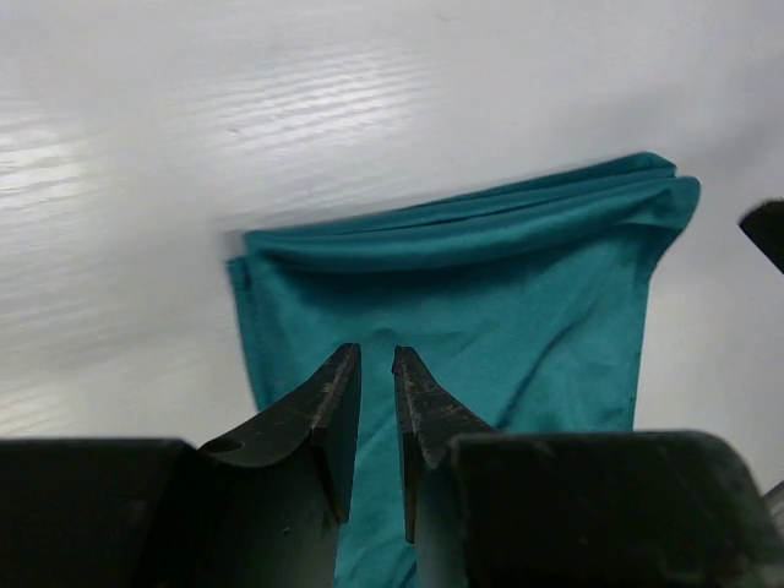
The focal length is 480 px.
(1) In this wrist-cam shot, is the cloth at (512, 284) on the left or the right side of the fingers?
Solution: I'm going with right.
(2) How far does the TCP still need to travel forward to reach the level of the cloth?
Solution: It's 80 mm.
